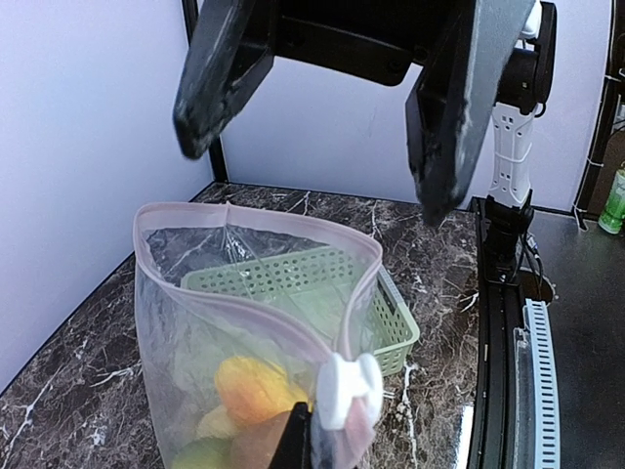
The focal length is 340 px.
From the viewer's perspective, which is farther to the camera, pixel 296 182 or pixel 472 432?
pixel 296 182

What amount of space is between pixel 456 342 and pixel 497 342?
0.07 metres

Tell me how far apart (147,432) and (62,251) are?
395 millimetres

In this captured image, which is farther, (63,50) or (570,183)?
(570,183)

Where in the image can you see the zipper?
(244,211)

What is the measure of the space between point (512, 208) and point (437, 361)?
0.874ft

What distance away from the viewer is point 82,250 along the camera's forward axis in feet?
1.92

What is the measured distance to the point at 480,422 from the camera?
335 millimetres

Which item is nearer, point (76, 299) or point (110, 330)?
point (110, 330)

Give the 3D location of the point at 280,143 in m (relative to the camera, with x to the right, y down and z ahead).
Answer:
(-0.064, -0.251, 0.883)

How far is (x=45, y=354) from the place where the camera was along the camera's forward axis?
45.9 centimetres

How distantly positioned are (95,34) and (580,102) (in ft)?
3.48

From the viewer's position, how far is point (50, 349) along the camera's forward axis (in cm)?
46.9

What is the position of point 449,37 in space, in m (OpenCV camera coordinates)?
(0.043, -0.059, 0.081)

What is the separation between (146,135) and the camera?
712 mm

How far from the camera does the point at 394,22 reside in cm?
10.2

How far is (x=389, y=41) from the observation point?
107 millimetres

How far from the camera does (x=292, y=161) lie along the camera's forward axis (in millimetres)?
903
